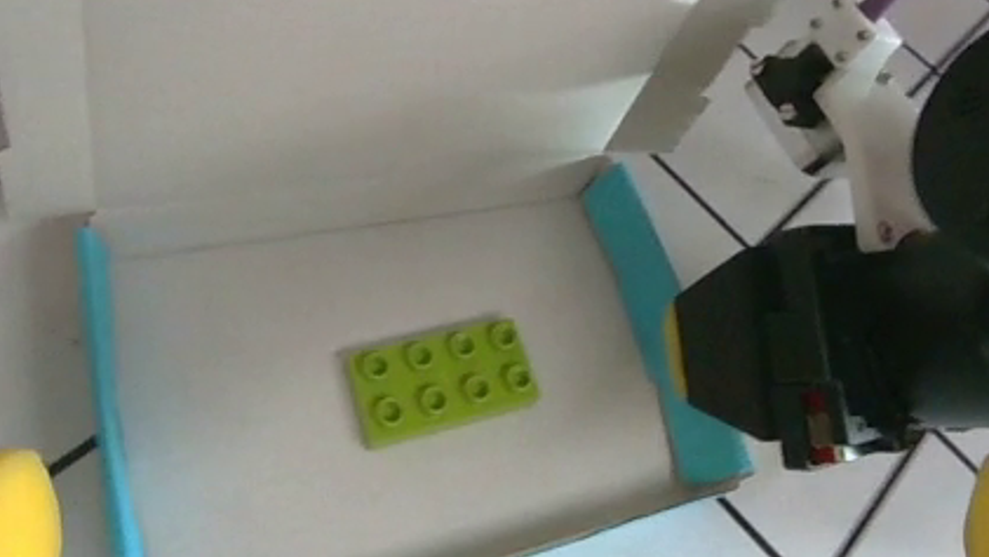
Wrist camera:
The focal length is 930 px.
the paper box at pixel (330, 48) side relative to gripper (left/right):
Left
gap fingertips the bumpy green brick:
246 mm
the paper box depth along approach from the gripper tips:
181 mm
